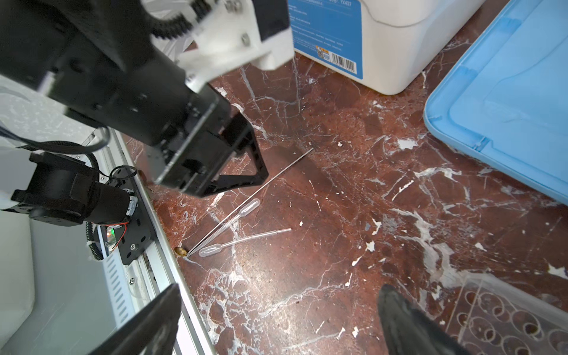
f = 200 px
Prompt: From the camera's viewpoint, should the plastic dropper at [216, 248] be moved right or left to close the sideways gap to the blue lid?
Response: right

Prompt: Cutting away the image from the top down, is the plastic dropper gone before the blue lid?
Response: no

Prompt: If you removed whichever of the blue lid or the plastic dropper is further left in the image, which would remain?
Response: the blue lid

